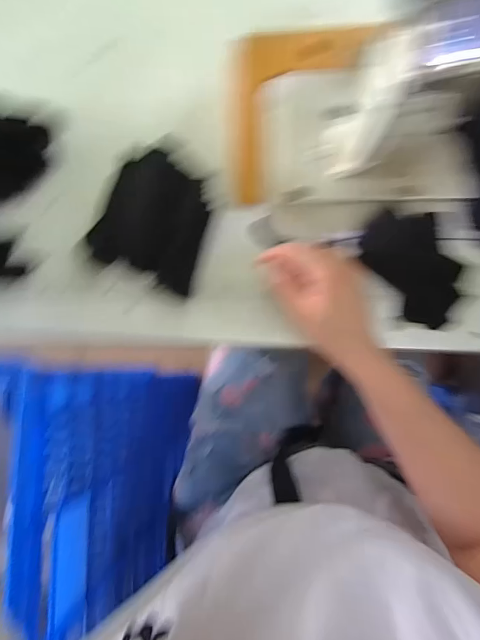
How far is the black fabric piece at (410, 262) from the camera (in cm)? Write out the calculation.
Edge pixels: (370, 220), (447, 320)
Physical size ~ 12.9 cm
Apparent size = sqrt((447 - 370)**2 + (320 - 220)**2) = 126 px
Focal length ~ 370 px
Distance from the camera = focal length * physical size / apparent size = 370 * 12.9 / 126 = 37.9 cm
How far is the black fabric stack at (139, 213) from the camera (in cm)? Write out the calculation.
Edge pixels: (154, 147), (108, 266)
Physical size ~ 14.1 cm
Apparent size = sqrt((154 - 108)**2 + (266 - 147)**2) = 128 px
Distance from the camera = focal length * physical size / apparent size = 370 * 14.1 / 128 = 40.8 cm
